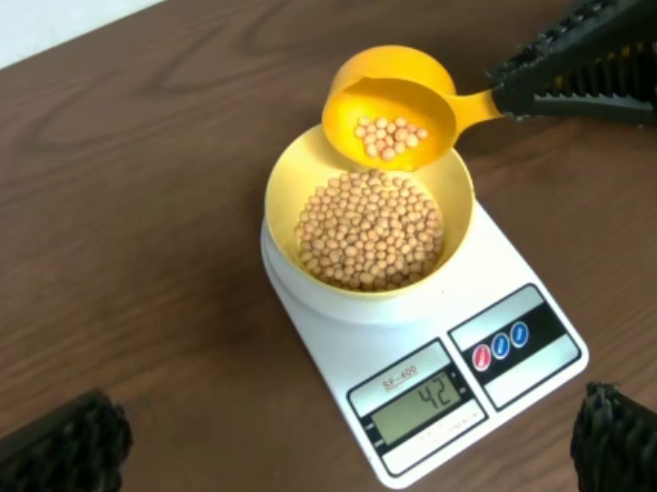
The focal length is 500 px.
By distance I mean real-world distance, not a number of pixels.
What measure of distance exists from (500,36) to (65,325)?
433 mm

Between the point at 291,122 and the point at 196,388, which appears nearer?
the point at 196,388

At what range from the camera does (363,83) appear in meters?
0.231

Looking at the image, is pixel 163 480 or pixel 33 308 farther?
pixel 33 308

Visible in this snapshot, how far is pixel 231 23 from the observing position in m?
0.479

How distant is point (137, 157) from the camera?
0.416 metres

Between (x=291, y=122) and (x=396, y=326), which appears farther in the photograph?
(x=291, y=122)

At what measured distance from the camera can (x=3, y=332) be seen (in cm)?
35.5

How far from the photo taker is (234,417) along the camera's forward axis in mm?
318

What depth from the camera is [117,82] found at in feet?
1.494

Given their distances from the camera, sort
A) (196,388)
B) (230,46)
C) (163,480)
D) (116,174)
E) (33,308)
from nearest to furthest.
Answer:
(163,480) → (196,388) → (33,308) → (116,174) → (230,46)

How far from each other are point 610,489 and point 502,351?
227 millimetres

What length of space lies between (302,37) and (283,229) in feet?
0.809

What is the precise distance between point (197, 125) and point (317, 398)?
249 millimetres

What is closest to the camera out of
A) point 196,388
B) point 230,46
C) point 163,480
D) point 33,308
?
point 163,480

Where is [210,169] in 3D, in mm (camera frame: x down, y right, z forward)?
(-61, -94, 406)

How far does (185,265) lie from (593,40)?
0.956ft

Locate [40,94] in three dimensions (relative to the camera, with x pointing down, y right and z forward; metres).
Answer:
(-0.135, -0.256, 0.454)

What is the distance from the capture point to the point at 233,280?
0.361 meters

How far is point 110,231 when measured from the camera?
38.6 centimetres

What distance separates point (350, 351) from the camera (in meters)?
0.309

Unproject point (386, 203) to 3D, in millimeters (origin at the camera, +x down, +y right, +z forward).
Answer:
(-27, 38, 321)

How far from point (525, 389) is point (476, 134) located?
0.207 metres
